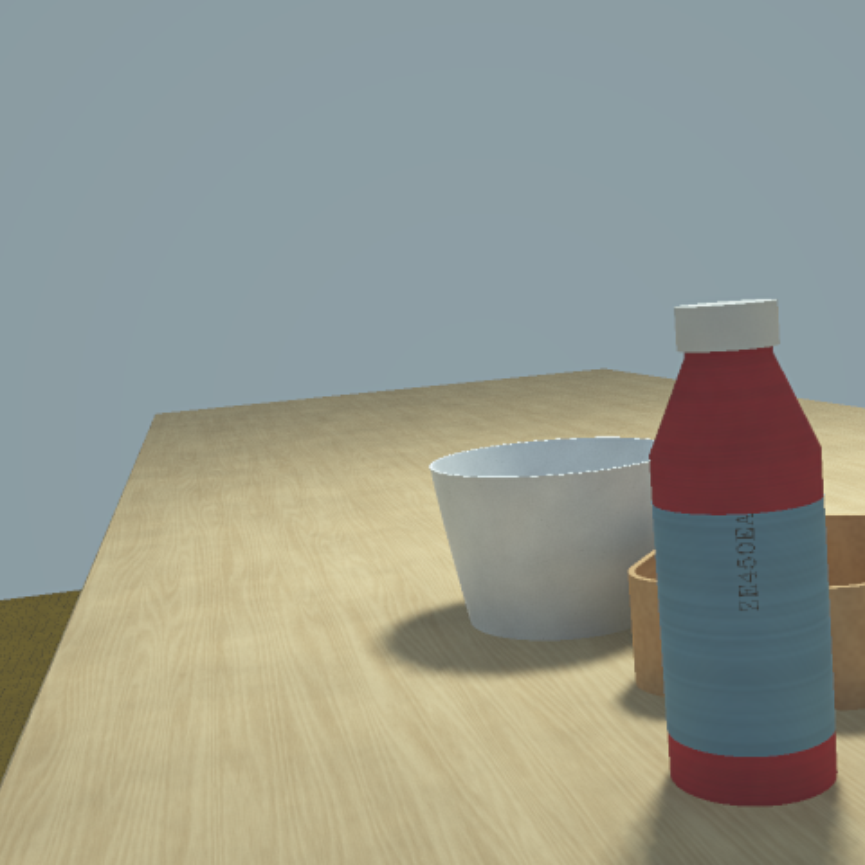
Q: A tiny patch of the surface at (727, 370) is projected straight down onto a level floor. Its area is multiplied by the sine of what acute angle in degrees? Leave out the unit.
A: 23
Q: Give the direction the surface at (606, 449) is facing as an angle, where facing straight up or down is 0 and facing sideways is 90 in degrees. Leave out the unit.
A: 83
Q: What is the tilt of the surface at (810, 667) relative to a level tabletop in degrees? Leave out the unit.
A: 90
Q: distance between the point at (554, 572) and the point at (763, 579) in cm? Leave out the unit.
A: 18.3
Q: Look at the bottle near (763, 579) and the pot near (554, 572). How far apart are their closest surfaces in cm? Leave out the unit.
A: 12.0
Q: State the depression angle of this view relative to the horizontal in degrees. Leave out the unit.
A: 7
